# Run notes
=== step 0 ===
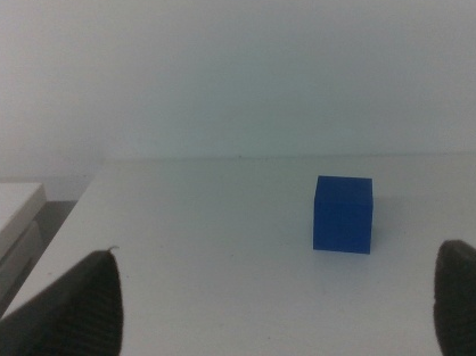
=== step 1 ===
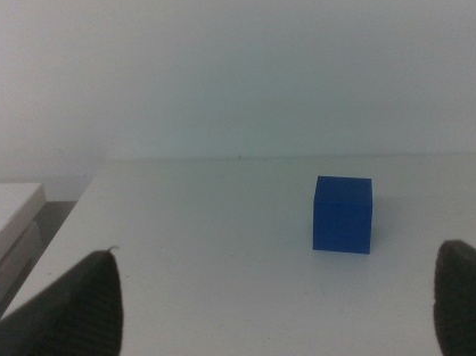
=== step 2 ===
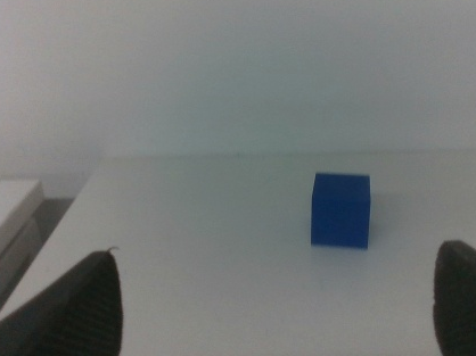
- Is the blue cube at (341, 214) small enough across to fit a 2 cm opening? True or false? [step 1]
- false
